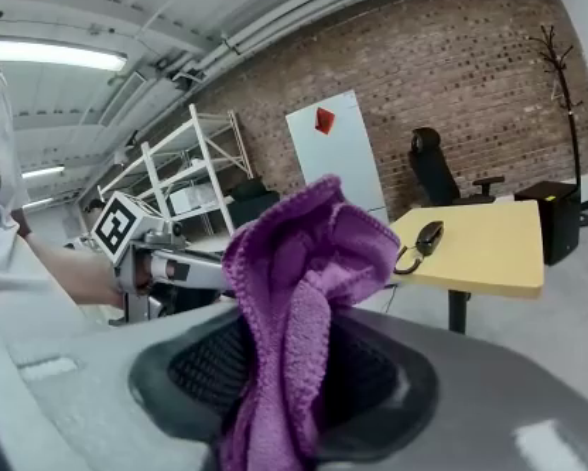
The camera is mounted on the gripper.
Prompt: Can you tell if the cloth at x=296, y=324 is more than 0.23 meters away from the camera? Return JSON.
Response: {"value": false}

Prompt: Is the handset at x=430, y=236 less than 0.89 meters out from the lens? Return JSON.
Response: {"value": true}

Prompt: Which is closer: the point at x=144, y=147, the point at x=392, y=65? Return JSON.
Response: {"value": "point at x=392, y=65"}

